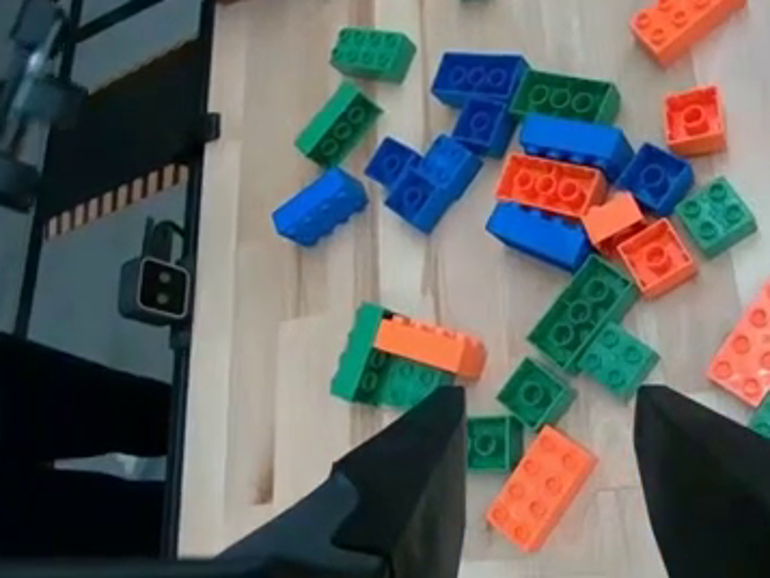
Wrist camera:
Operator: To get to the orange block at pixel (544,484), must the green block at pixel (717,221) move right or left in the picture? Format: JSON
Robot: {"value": "left"}
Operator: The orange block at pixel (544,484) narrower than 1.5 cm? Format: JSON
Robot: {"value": false}
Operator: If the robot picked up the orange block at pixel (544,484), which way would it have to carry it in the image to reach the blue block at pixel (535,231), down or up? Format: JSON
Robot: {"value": "up"}
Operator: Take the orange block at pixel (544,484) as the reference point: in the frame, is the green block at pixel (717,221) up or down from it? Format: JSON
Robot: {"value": "up"}
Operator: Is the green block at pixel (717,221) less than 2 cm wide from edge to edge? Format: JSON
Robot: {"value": false}
